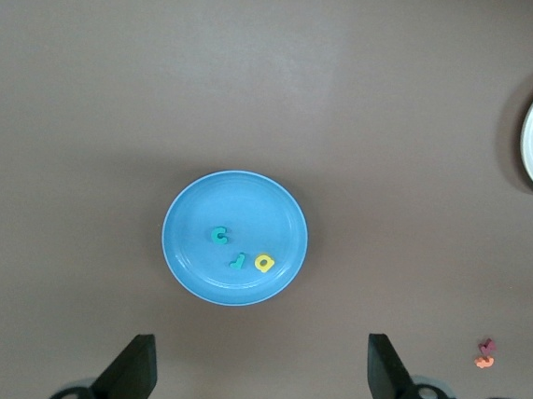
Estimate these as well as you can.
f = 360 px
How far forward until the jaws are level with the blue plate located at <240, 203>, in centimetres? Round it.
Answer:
35 cm.
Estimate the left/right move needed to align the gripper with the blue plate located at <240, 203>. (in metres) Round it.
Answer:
Left 0.05 m.
